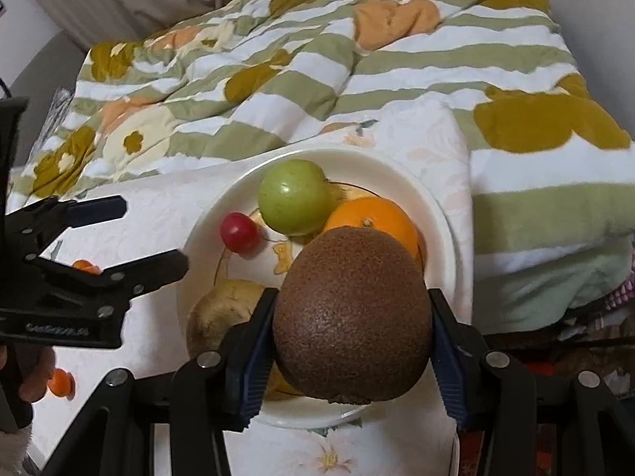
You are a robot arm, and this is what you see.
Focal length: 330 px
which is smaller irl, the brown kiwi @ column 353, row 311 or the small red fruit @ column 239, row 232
small red fruit
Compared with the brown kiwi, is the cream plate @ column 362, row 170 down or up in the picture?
up
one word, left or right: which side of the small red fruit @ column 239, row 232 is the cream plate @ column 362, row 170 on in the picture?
right
